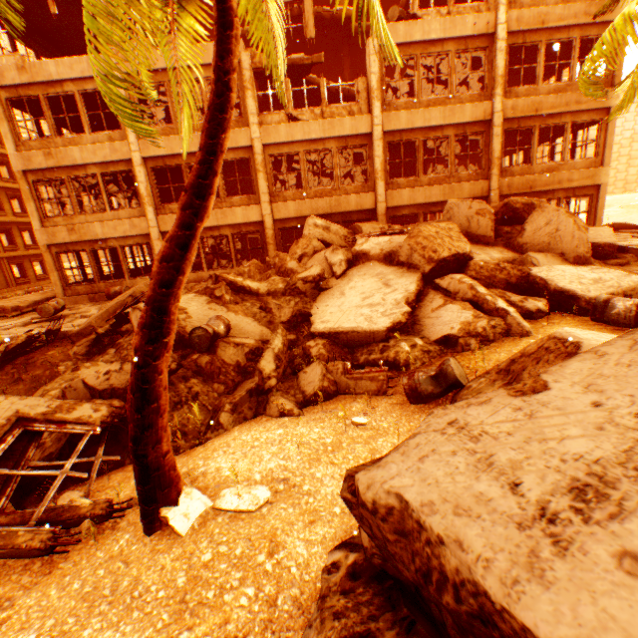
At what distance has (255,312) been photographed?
331 inches

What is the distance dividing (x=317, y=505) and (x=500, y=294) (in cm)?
632

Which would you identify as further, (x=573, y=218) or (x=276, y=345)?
(x=573, y=218)

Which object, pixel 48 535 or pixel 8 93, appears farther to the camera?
pixel 8 93

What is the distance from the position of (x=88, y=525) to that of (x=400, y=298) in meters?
6.63

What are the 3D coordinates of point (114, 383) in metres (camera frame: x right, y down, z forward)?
(-3.21, 1.01, 5.00)

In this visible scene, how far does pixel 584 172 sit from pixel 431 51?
27.8 ft

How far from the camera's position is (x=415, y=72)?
12898mm

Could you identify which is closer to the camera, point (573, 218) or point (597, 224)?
point (573, 218)

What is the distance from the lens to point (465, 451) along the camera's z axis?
60.3 inches

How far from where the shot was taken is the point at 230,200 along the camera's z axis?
13.9 m

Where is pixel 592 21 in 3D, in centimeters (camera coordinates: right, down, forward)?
(1070, -1164, 1248)

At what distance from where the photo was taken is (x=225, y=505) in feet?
10.8

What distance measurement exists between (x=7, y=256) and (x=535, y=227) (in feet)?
131

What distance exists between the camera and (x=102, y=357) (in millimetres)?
7664

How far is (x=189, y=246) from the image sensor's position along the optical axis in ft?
9.96

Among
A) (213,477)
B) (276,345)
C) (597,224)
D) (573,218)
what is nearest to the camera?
(213,477)

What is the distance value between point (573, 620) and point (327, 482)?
2949mm

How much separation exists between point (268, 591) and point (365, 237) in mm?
10048

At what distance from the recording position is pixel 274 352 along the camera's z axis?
6.24m

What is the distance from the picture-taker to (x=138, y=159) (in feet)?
43.3

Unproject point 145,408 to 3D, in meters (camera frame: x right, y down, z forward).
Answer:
(-1.60, 0.82, 2.94)

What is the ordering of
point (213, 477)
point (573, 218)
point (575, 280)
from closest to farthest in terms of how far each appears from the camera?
point (213, 477)
point (575, 280)
point (573, 218)
